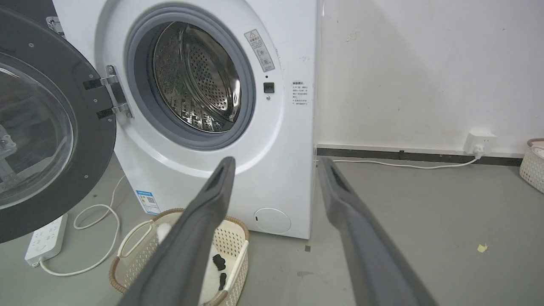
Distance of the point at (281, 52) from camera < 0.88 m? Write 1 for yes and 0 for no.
1
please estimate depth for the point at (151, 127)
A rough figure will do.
around 0.58 m
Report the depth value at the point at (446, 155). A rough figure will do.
around 0.93 m
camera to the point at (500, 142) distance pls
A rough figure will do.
around 0.85 m
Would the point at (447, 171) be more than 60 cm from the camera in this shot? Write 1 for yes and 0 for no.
1
